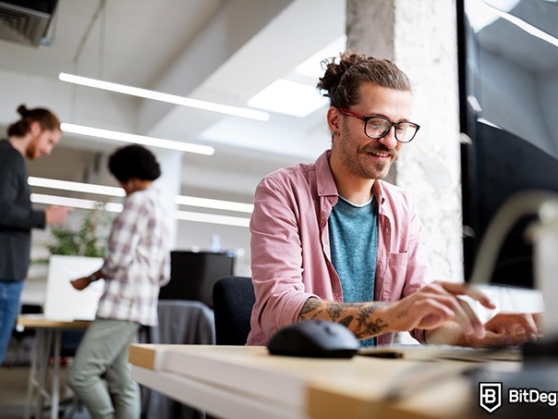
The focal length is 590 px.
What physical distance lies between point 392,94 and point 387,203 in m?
0.28

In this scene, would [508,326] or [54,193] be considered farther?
[54,193]

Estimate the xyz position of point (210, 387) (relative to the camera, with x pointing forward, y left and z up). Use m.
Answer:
(0.57, 0.07, -0.17)

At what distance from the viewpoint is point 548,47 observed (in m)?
0.67

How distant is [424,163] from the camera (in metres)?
2.27

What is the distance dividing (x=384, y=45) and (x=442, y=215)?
28.6 inches

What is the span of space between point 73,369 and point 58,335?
3.72 ft

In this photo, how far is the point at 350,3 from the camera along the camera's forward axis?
264 cm

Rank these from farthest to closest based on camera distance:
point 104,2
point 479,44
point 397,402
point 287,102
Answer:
point 287,102 > point 104,2 > point 479,44 > point 397,402

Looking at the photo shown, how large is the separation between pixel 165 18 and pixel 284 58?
1.35 metres

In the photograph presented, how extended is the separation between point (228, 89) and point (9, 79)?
2.99m

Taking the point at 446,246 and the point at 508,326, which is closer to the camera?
the point at 508,326

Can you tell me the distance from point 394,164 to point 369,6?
30.3 inches

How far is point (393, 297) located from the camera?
54.1 inches

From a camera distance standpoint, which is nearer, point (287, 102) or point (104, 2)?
point (104, 2)

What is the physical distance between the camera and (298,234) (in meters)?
1.30

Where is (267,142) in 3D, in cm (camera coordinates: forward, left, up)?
(811, 16, 92)

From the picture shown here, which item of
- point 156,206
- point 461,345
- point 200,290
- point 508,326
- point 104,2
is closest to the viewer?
point 508,326

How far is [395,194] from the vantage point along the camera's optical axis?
1.50 metres

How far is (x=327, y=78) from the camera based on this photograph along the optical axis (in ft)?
5.02

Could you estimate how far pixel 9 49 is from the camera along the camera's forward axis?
6.38 metres

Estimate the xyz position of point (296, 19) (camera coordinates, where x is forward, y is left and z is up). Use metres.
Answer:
(4.17, -0.12, 1.34)

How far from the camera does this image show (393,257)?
54.5 inches
